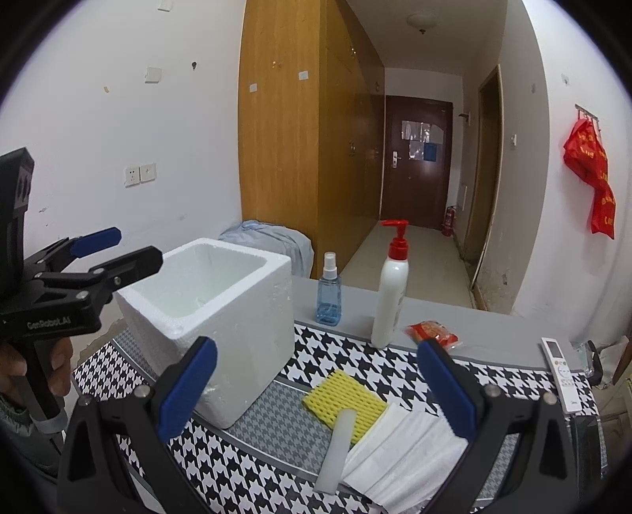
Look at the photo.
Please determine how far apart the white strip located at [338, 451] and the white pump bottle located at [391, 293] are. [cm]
21.4
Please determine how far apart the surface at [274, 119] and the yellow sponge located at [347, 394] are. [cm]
149.1
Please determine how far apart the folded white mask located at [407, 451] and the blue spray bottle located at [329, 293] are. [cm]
27.2
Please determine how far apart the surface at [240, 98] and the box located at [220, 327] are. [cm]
165.6
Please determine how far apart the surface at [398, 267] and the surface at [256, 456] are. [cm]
29.8
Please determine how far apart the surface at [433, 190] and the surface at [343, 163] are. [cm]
221.9
